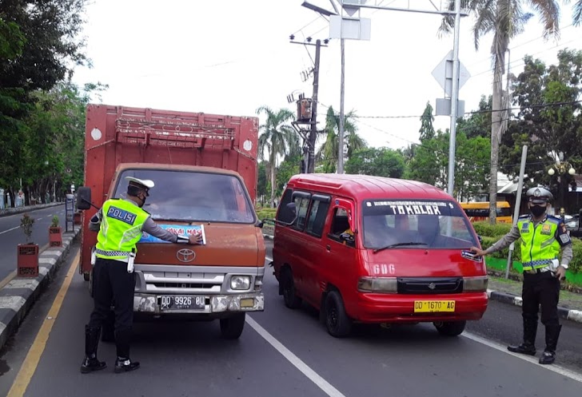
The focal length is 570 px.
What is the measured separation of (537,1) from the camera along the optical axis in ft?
68.5

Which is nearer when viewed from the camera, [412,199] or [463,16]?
[412,199]

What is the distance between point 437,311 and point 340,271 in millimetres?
1291

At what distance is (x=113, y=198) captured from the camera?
6543 millimetres

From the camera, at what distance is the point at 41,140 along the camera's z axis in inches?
1168

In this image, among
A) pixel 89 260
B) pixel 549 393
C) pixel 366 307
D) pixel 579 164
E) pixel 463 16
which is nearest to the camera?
pixel 549 393

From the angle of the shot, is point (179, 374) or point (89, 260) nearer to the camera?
point (179, 374)

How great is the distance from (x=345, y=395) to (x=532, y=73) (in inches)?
1445

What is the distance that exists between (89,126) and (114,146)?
1.51ft

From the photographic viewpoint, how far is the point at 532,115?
37625 mm

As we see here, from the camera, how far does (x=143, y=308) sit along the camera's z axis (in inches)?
225

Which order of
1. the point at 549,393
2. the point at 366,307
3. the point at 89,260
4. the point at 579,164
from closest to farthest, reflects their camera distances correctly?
the point at 549,393
the point at 366,307
the point at 89,260
the point at 579,164

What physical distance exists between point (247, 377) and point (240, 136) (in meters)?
4.28

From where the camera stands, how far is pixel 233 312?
6012 mm

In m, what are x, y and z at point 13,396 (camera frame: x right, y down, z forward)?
(-2.39, 1.71, 4.91)

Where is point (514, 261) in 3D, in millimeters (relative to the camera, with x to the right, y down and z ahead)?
(5338, 1509, 13617)

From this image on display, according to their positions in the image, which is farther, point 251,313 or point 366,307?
point 251,313

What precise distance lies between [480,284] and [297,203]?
3.56m

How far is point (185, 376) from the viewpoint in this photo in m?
5.50

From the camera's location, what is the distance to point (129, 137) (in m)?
8.48

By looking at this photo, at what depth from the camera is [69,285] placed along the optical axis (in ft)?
36.4

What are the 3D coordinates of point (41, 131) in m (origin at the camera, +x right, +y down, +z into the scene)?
(-12.81, -3.44, 29.22)

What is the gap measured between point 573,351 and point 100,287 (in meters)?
5.63
